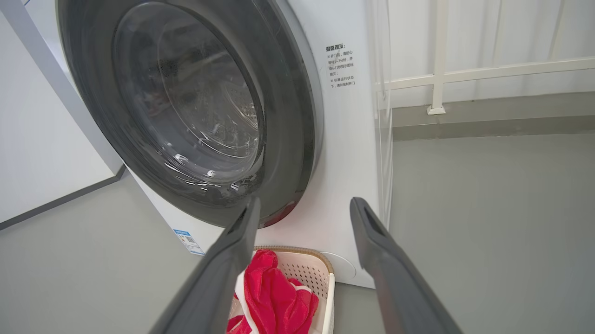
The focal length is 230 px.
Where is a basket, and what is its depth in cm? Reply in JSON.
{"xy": [304, 266], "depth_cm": 52.3}
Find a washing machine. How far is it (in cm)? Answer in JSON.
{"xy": [230, 93], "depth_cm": 39.6}
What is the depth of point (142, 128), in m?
0.475
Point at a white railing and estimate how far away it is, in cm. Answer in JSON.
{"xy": [443, 77], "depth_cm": 101.6}
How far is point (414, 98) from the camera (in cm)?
116.6
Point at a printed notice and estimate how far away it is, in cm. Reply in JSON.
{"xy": [340, 54], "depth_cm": 26.2}
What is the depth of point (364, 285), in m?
0.522
